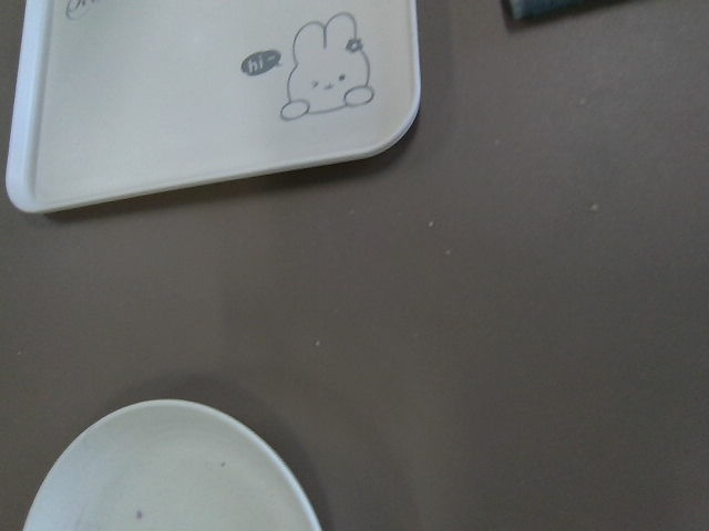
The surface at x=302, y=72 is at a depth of 32.0 centimetres.
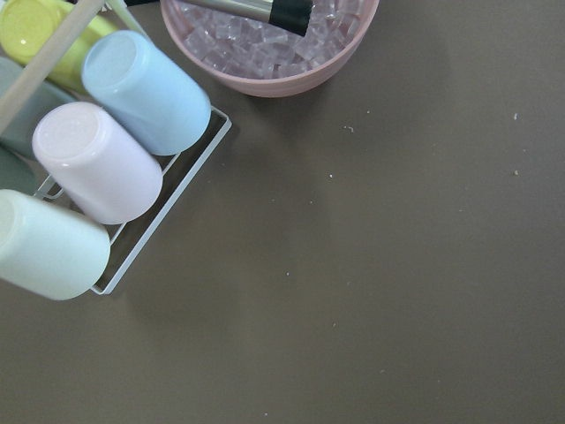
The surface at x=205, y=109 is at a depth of 35.1 centimetres.
